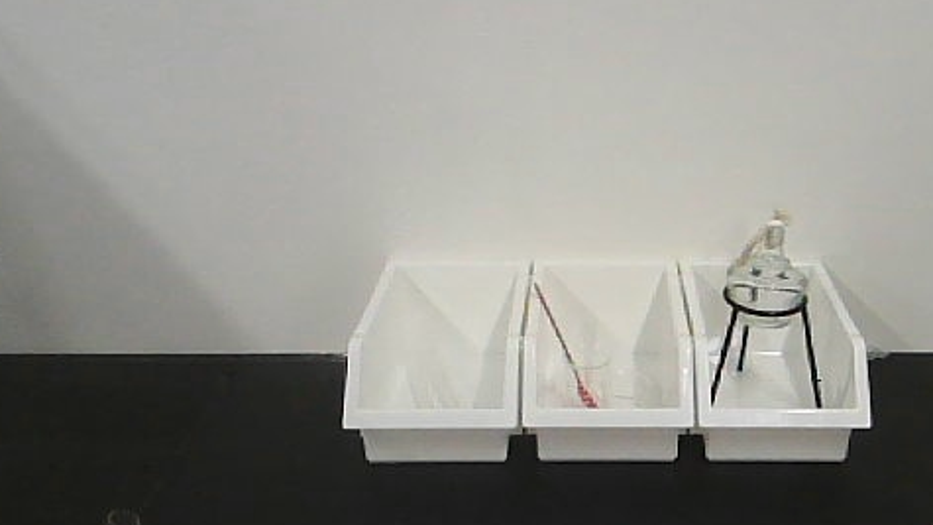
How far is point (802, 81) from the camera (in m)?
0.97
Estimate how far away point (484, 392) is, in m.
1.01
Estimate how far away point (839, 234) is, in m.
1.03
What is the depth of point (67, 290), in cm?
106.0
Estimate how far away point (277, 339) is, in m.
1.08
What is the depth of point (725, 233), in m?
1.03
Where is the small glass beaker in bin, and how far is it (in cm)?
(588, 384), 99.2 cm
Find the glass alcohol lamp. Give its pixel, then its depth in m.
(767, 301), 0.948 m
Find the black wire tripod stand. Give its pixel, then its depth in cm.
(735, 311), 104.1 cm
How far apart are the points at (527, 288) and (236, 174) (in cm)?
32.6
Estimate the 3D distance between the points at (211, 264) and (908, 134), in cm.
75.5
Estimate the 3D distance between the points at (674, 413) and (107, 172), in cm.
64.2
